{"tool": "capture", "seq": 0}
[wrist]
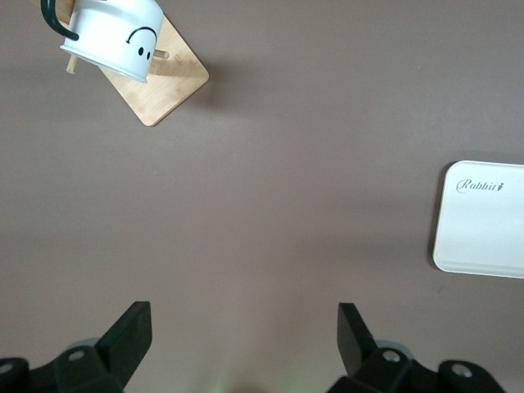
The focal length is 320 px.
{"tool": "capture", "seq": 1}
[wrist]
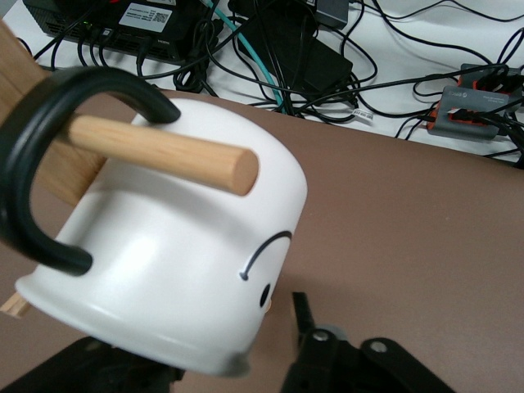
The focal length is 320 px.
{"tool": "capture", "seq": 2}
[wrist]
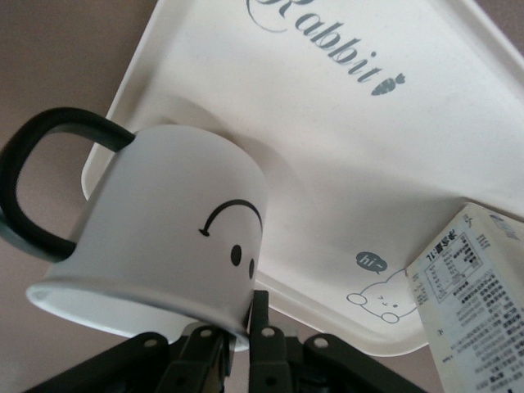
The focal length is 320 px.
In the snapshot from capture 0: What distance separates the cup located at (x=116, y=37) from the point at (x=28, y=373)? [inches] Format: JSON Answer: {"result_in": 13.2}
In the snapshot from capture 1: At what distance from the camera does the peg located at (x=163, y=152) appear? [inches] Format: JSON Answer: {"result_in": 2.6}
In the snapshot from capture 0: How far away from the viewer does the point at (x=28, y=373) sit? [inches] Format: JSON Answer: {"result_in": 4.0}
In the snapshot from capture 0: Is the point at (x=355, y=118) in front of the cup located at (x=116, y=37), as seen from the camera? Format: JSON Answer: {"result": false}
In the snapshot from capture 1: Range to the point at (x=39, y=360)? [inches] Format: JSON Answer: {"result_in": 13.3}
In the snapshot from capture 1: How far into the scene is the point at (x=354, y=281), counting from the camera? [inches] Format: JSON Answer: {"result_in": 15.1}
